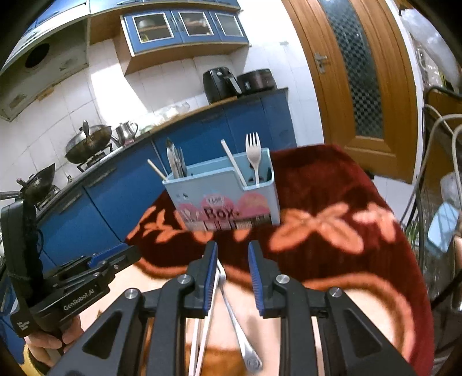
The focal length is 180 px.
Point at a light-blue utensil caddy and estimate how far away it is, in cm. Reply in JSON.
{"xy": [210, 199], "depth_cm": 28.4}
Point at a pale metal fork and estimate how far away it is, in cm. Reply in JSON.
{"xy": [252, 140], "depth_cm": 29.1}
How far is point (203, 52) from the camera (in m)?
1.11
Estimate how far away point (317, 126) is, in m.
1.32
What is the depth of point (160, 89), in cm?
109.1
